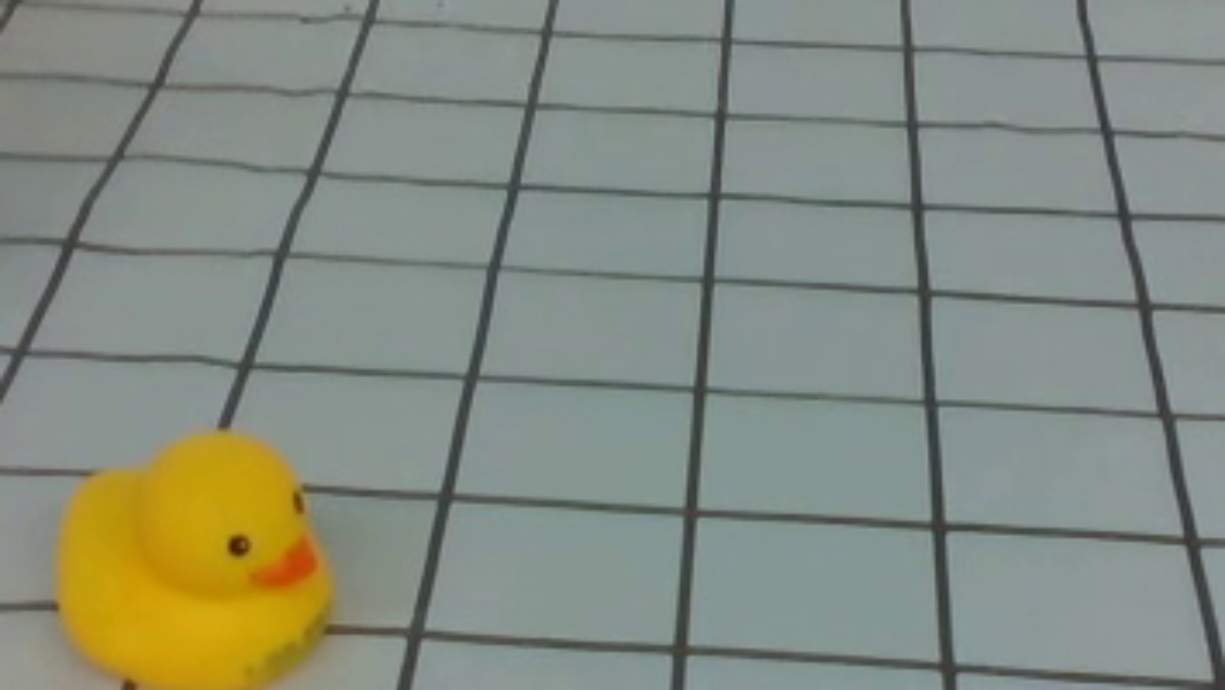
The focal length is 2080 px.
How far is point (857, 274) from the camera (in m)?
0.436
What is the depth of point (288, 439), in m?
0.391
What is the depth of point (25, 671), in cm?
34.5
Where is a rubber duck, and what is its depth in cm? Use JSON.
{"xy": [191, 567], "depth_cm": 32.7}
